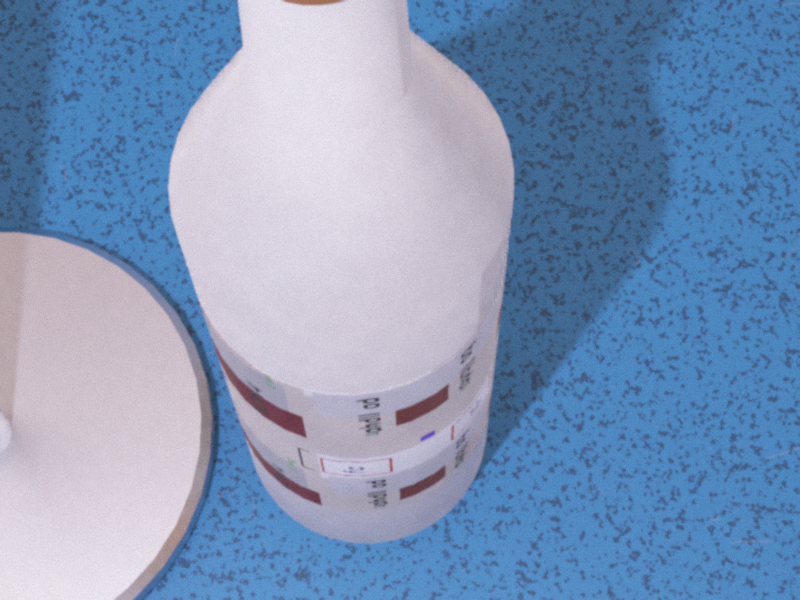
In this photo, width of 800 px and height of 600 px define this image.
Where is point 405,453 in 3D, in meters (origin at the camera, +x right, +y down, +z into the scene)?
(0.001, 0.040, 0.453)

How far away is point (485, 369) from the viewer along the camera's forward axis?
0.446m

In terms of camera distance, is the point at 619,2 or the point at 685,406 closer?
the point at 685,406

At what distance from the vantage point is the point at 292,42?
0.970ft

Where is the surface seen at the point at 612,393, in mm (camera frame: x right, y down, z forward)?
(68, 30, 556)

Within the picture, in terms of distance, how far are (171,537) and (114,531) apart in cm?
1.8

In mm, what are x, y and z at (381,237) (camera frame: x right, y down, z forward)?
(-4, -13, 346)

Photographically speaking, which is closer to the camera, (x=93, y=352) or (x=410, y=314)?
(x=410, y=314)

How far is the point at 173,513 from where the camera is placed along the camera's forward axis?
0.529 metres

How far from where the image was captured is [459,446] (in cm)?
48.2

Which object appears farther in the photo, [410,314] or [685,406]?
[685,406]

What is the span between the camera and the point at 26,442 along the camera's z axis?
1.764 feet

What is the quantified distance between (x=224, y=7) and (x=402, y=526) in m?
0.201

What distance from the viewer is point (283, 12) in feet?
0.944

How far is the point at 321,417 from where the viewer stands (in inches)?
16.46

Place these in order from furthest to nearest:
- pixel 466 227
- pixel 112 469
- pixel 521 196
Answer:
1. pixel 521 196
2. pixel 112 469
3. pixel 466 227

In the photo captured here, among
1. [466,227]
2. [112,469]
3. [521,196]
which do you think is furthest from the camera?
[521,196]

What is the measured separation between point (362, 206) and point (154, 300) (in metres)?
0.228

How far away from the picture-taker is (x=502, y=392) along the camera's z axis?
55.6cm

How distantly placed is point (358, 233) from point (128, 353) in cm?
22.1

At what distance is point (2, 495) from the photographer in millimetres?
532
